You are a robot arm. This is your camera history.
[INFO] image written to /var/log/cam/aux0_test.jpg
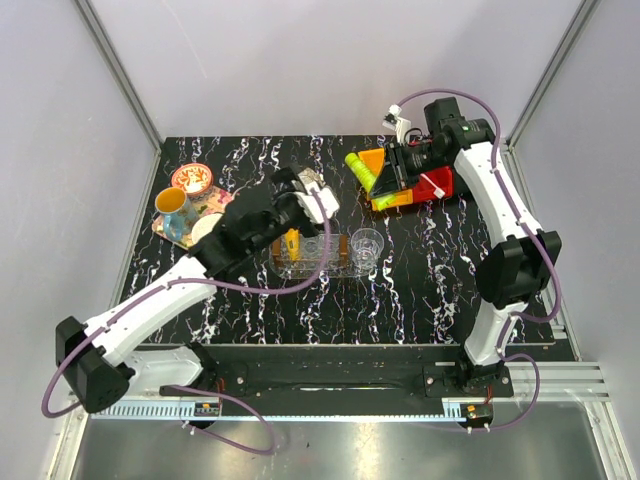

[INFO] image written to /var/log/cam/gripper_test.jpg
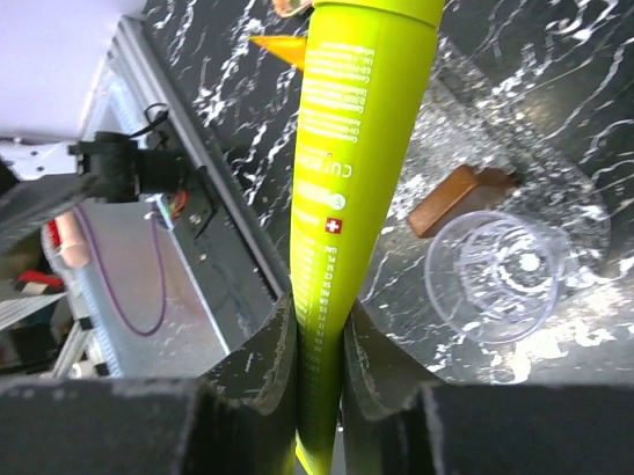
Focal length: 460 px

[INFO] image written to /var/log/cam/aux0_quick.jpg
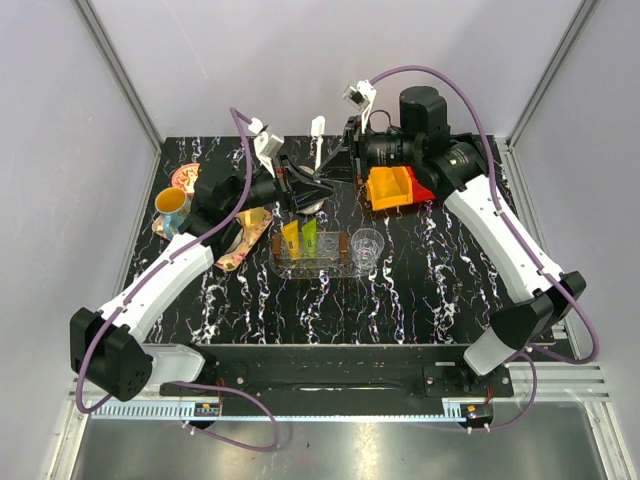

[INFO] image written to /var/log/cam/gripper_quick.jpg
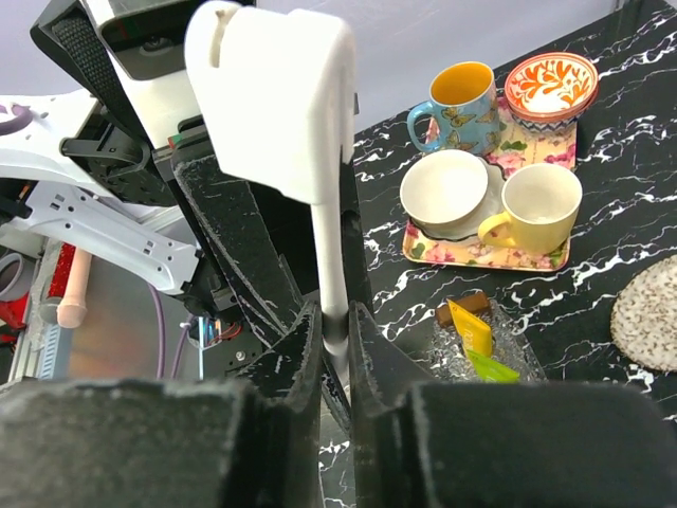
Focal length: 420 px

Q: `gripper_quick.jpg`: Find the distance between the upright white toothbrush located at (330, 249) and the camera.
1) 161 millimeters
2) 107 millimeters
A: 2
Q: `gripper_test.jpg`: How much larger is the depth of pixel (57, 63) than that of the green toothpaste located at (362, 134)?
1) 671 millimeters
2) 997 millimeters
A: 1
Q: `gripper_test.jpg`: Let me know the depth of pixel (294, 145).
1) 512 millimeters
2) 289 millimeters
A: 1
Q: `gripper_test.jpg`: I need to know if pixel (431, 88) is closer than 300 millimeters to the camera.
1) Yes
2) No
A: 2
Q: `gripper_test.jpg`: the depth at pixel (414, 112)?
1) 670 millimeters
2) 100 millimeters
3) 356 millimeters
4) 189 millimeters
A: 2
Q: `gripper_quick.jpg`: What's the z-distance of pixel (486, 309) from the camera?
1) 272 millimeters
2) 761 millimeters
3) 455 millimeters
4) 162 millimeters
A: 3
